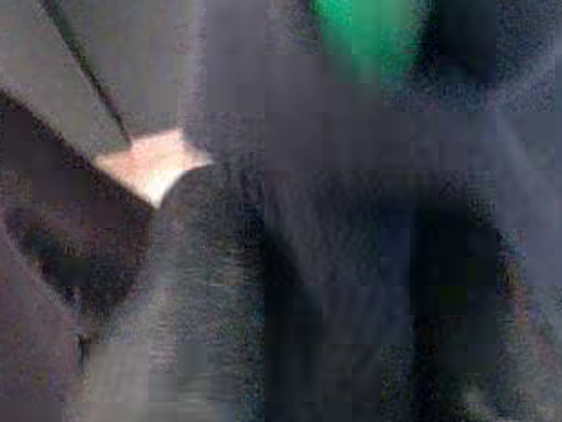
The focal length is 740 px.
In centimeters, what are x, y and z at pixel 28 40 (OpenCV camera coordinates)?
(-22.6, -15.2, 64.3)

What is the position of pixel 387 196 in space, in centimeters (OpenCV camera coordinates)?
(0.9, -0.1, 6.5)

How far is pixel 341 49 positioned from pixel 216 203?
0.060 feet

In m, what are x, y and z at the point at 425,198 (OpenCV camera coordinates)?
(0.013, -0.001, 0.067)

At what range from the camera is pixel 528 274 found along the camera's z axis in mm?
67

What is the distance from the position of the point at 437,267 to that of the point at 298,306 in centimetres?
1.3

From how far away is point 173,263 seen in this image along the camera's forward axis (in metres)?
0.065

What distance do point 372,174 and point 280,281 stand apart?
13mm

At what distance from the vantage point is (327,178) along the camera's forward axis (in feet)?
0.211

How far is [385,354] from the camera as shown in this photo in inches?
2.57

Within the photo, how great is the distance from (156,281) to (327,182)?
1.7cm

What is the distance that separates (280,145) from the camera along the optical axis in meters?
0.065

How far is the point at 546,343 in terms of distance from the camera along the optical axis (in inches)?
2.43

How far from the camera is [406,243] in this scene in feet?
0.220

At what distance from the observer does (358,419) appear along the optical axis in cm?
6.5

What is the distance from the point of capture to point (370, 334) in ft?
0.214

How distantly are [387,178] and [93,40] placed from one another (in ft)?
2.110
